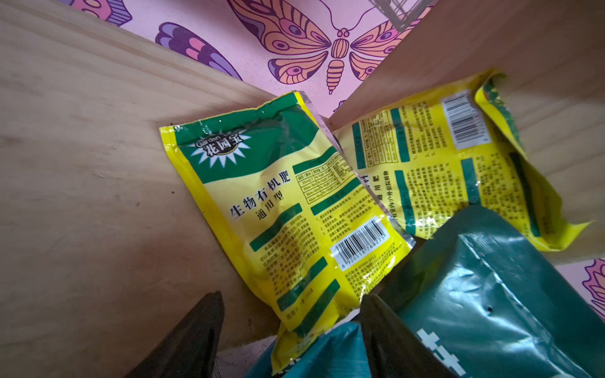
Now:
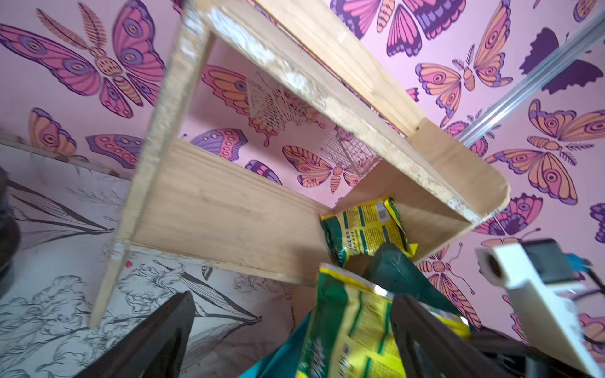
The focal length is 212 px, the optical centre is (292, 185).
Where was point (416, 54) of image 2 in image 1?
out of view
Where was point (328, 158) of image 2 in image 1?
[323, 18]
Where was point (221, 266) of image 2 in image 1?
out of view
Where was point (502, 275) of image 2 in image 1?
out of view
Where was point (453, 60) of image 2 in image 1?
out of view
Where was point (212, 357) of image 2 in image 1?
out of view
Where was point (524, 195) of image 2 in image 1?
out of view
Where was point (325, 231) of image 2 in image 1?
hidden
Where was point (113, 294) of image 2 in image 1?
out of view
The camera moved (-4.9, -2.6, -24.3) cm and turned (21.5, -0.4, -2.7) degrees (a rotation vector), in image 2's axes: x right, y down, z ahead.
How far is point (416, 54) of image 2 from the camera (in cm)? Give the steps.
Same point in image 1: out of view, so can't triangulate
Depth ≈ 51.5 cm
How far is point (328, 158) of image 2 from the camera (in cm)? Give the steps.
Same point in image 1: (323, 18)
Lens distortion: small, but non-square pixels can throw off triangulation
Depth ≈ 63.4 cm
